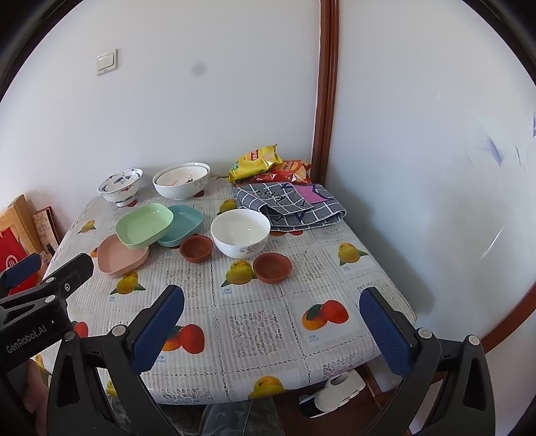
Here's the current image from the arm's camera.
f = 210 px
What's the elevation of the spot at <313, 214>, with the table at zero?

0.025 m

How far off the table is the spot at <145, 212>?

0.048 m

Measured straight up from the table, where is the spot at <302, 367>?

0.000 m

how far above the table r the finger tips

0.209 m

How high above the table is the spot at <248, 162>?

0.078 m

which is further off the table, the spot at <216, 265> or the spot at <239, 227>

The spot at <239, 227>

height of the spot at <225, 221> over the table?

0.046 m

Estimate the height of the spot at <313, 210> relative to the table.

0.028 m

